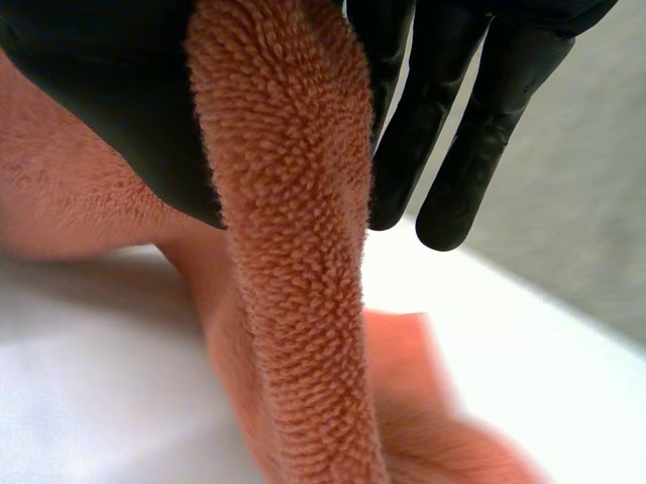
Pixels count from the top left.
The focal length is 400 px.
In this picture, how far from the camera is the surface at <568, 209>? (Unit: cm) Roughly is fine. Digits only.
50

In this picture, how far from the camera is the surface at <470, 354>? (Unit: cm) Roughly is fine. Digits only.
30

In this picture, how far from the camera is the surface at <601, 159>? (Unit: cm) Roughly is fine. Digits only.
48

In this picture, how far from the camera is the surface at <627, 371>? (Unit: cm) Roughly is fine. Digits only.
38

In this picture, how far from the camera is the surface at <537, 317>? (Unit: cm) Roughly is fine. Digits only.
43

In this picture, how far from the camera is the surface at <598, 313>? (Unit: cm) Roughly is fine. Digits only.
48

